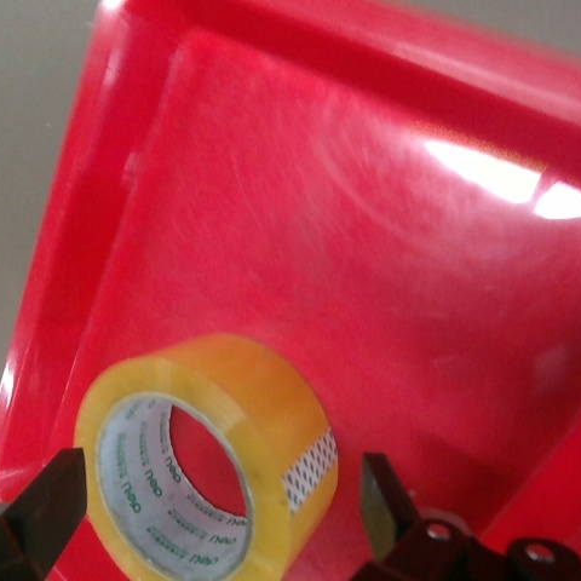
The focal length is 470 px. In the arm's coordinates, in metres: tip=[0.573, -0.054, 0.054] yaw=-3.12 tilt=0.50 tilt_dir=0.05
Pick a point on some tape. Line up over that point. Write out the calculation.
Tape: at (230, 387)
Spot straight below the gripper: (237, 454)
Offset right in the picture ~ -0.007 m
Offset up in the picture ~ 0.022 m
Picture right, in the arm's axes = (cos(yaw), sin(yaw)) = (cos(-3.12), sin(-3.12)) = (-1.000, -0.022)
Picture up, in the arm's axes = (-sin(yaw), cos(yaw)) = (0.022, -1.000)
Move = offset right * picture right + offset up * picture up = -0.007 * (-1.000, -0.022) + 0.022 * (0.022, -1.000) = (0.007, -0.022) m
Target = tip + move = (0.573, -0.054) + (0.007, -0.022) = (0.580, -0.076) m
Length of the move = sqrt(0.007**2 + (-0.022)**2) = 0.023 m
Lined up already (within 0.02 m)? 0.023 >= 0.02, so no
